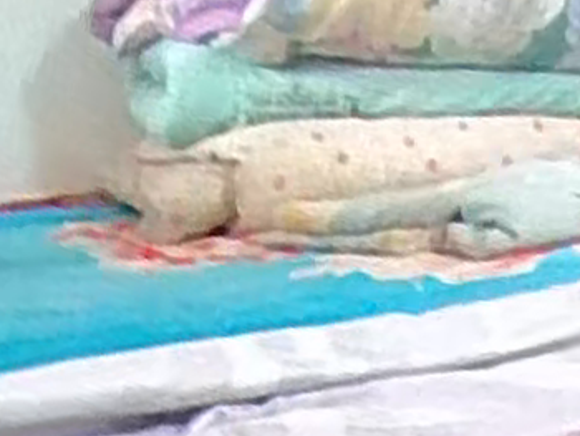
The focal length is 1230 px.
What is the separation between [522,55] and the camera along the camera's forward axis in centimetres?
171.3

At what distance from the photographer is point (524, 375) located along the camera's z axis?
1.903 ft

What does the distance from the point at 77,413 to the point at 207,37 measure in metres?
1.234

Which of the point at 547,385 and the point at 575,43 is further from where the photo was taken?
the point at 575,43

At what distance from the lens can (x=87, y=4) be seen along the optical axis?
6.102 feet

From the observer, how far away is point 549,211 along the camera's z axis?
1.131 m

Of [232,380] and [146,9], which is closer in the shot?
[232,380]

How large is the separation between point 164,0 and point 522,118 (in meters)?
0.525

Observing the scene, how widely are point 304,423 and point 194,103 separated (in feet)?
4.074

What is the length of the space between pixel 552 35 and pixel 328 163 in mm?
384

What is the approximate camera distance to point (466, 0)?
5.484 feet

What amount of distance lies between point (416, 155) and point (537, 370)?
42.84 inches

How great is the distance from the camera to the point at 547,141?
1.717 metres

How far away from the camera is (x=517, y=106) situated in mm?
1723

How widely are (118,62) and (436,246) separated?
2.908 ft

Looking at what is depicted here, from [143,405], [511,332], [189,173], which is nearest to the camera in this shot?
[143,405]

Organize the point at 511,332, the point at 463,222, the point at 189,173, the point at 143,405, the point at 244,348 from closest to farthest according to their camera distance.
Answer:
the point at 143,405, the point at 244,348, the point at 511,332, the point at 463,222, the point at 189,173

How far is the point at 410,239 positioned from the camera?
1.228m

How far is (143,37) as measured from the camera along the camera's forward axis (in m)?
1.823

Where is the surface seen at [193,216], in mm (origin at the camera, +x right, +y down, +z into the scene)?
(-125, -3, 1618)

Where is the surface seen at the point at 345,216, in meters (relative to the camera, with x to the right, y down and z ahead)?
(0.060, -0.002, 1.338)

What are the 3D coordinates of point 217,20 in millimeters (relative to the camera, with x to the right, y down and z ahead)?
(-94, -260, 1630)

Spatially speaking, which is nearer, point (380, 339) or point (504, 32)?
point (380, 339)
